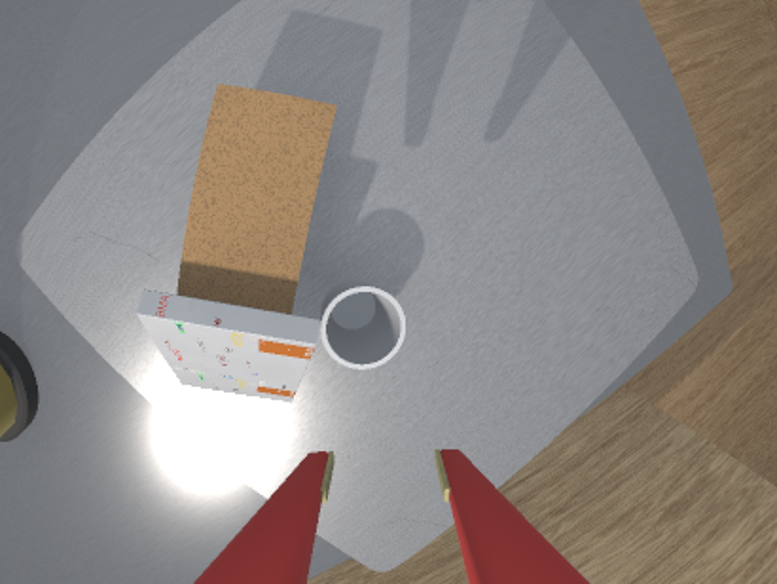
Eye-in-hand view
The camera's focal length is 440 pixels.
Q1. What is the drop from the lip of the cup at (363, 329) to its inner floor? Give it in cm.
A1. 5.2 cm

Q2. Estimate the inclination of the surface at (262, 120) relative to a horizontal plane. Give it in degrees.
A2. 0 deg

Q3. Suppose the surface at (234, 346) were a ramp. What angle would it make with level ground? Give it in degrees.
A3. 53 deg

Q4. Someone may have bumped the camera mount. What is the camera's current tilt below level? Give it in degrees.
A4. 74 deg

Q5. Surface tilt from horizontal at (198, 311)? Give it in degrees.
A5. 37 deg

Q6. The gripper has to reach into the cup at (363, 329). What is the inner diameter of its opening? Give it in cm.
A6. 4.2 cm

